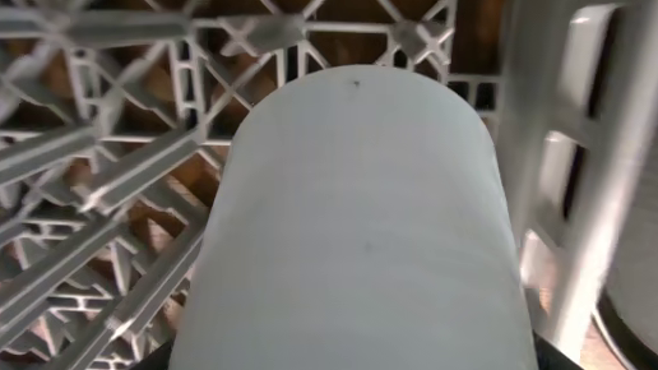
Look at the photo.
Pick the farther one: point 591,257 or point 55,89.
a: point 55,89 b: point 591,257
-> a: point 55,89
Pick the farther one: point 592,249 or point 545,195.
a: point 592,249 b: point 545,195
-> b: point 545,195
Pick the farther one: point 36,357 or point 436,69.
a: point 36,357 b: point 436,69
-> a: point 36,357
